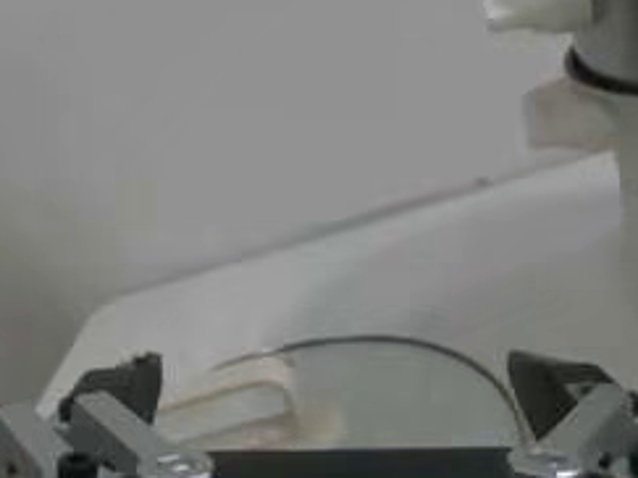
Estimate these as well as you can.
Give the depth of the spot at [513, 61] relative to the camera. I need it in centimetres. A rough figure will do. ~71cm
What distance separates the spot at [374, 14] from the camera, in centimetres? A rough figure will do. ~69cm
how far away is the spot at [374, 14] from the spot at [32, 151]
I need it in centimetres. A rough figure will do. ~31cm
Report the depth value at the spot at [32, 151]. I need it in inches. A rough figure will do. ~29in
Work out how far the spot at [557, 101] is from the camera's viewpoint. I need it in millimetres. ~418mm
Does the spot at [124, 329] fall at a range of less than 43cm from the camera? nope
